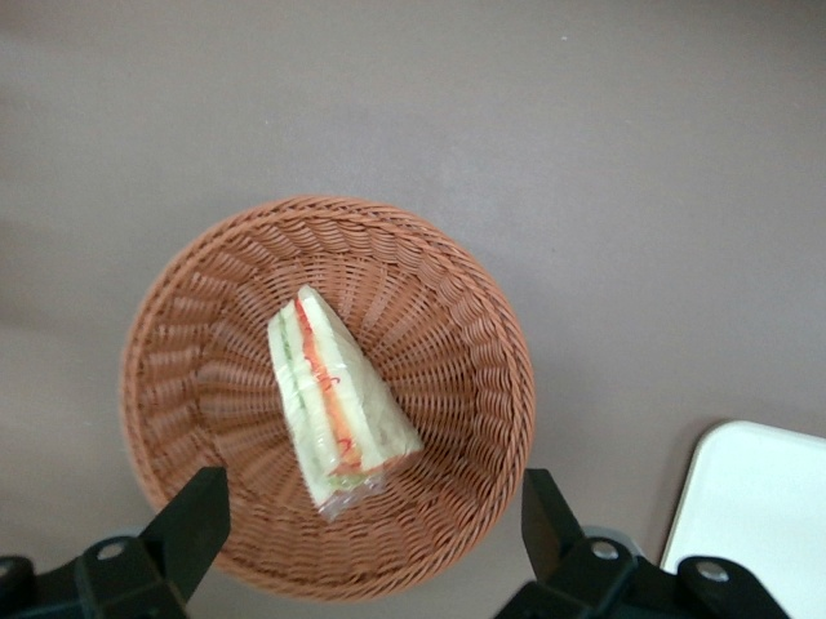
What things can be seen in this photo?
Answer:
A wrapped sandwich in a round wicker basket, part of a white object with a rounded corner, and two black gripper fingers on a grey surface.
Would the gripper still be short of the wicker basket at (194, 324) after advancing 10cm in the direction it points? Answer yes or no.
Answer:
Yes
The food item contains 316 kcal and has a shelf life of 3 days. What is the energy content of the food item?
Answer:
316 kcal
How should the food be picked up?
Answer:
Gently, without squashing it.
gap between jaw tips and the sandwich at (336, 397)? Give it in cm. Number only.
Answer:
14.3
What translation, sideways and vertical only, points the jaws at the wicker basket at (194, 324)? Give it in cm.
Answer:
left 15.4 / up 1.1
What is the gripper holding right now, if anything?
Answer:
The gripper is not holding anything.
